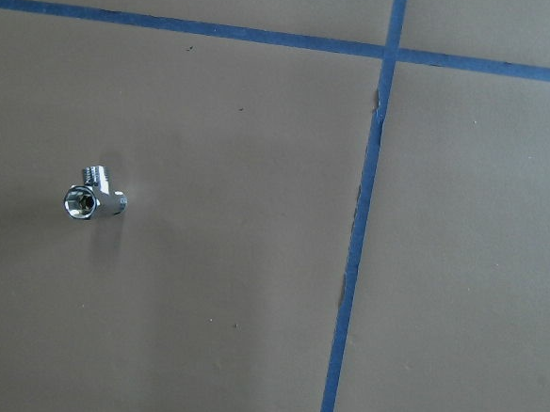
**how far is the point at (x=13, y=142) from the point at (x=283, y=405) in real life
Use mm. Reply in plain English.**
A straight line from the point at (x=283, y=405) to the point at (x=13, y=142) would be 315 mm long.

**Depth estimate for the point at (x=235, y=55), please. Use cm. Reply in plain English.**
Relative to the camera, the point at (x=235, y=55) sits at a depth of 35.0 cm.

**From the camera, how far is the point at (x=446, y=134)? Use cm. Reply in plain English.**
The distance between the lens and the point at (x=446, y=134) is 34.2 cm.

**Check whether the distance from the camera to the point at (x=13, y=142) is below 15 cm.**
no

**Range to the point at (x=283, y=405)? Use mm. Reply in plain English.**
Along the camera's viewing axis, the point at (x=283, y=405) is 355 mm out.

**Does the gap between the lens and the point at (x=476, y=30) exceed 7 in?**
yes

